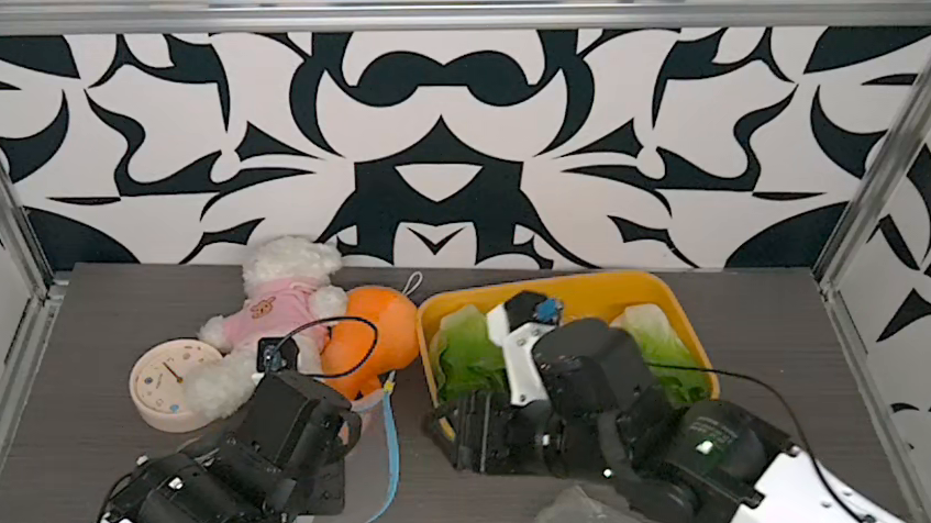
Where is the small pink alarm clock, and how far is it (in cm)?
(158, 397), 105.1 cm
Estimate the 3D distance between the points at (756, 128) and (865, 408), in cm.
40.0
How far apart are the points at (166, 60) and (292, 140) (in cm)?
18.5
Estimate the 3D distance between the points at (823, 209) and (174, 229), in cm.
93.7
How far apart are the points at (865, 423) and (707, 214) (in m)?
0.356
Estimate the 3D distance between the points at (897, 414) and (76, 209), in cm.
117.2
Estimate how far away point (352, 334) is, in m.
1.079
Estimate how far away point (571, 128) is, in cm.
110.0
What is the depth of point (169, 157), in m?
1.119
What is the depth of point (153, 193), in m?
1.174
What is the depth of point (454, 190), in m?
1.174
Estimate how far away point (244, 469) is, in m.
0.562
